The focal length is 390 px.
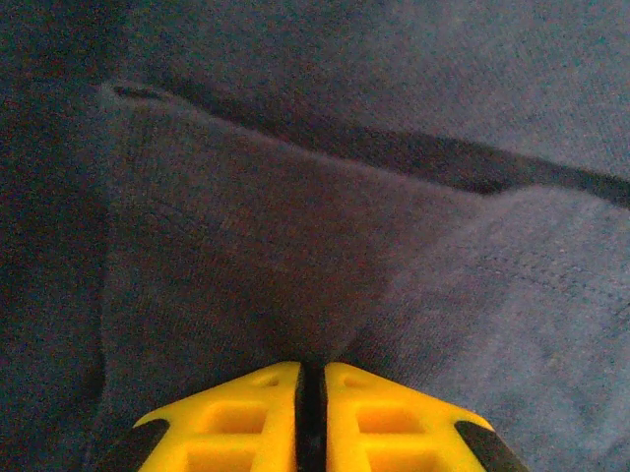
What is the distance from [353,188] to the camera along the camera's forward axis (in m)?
0.080

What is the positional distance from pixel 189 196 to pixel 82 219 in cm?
2.3

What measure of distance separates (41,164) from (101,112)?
1.5cm

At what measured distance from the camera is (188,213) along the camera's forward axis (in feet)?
0.253

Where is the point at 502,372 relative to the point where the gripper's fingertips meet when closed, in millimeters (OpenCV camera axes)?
(47, -1, 1)

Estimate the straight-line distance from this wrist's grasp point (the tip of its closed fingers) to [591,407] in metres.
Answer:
0.076

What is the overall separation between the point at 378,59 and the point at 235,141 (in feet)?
0.109

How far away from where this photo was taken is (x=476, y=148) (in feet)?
0.271

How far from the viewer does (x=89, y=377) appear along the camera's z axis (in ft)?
0.275

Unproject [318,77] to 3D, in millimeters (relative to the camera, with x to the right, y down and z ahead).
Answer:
(2, -32, 77)

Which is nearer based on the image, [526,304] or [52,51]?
[52,51]

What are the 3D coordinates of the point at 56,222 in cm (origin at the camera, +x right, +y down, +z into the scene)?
(-5.0, -0.3, 7.7)

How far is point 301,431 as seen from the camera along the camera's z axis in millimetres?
80

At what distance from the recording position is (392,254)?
3.29 inches

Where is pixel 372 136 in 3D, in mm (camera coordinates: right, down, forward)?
(13, -21, 80)

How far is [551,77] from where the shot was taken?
0.272 feet

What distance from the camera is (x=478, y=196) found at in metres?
0.085

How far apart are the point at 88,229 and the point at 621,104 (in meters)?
0.118

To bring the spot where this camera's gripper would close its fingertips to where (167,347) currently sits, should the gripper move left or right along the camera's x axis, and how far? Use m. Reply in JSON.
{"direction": "left", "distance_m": 0.032}

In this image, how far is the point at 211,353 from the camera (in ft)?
0.280

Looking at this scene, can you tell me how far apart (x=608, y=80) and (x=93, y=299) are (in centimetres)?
12.0

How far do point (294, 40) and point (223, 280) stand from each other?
5.1cm
